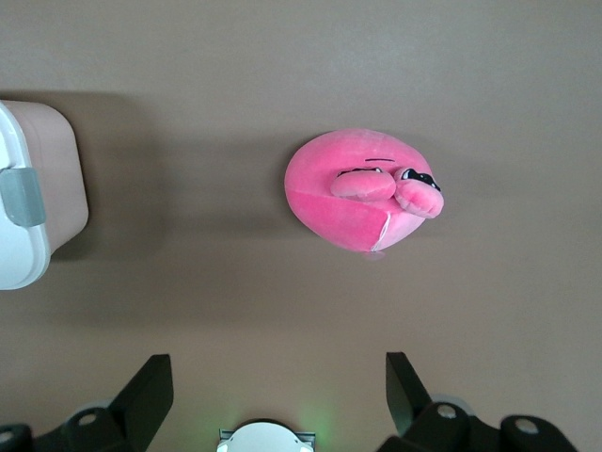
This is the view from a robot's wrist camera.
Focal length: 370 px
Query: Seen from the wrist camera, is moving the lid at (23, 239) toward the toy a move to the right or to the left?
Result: right
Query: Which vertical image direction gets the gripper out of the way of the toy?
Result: down
